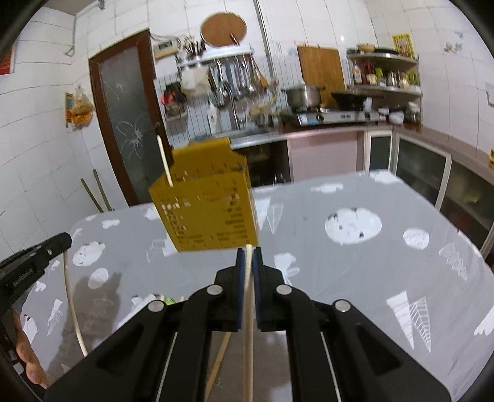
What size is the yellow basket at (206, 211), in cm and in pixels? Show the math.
Physical size: about 17.9 cm
Opposite edges: (192, 144), (210, 248)
Size in the image = sqrt((210 - 192)^2 + (248 - 144)^2) = 106 px
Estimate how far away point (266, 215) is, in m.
0.368
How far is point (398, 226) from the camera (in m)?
0.263
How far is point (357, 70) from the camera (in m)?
1.240
